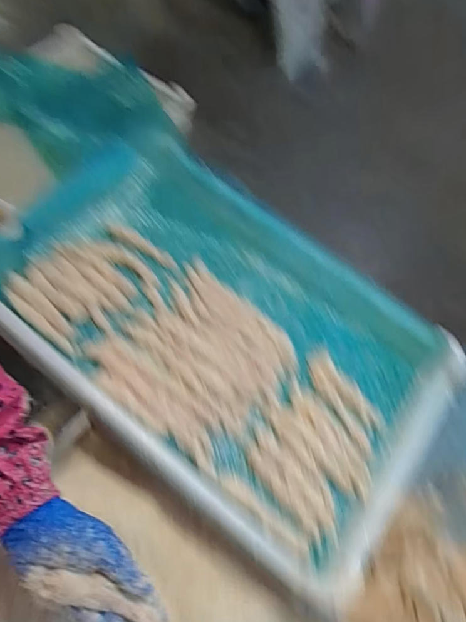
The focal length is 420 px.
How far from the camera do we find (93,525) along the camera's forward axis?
0.33 metres

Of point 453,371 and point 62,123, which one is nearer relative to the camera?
point 453,371

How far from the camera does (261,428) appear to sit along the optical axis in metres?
0.52

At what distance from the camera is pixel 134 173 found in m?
0.68

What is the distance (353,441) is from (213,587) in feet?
0.79

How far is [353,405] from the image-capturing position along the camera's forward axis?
0.56 metres

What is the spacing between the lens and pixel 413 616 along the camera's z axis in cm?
45.2

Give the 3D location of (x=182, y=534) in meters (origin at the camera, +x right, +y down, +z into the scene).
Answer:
(-0.057, 0.254, 0.453)

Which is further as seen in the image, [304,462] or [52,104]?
[52,104]

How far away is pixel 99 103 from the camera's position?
111.1cm

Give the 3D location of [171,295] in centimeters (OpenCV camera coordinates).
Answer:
(-8.8, -2.1, 59.7)

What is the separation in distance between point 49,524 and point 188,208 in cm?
50.0

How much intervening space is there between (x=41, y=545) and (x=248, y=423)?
270mm

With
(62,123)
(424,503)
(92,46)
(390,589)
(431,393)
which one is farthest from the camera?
(92,46)

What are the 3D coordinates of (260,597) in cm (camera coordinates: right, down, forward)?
(2.9, 30.7, 42.5)

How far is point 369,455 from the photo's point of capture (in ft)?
1.73

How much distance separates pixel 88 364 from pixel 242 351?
200mm

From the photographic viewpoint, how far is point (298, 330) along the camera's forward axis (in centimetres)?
64.4

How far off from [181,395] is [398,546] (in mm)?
330

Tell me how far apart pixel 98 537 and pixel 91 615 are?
6.4 cm

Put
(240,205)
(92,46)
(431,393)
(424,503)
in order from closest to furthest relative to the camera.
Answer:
(424,503) → (431,393) → (240,205) → (92,46)

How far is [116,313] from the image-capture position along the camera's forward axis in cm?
55.8
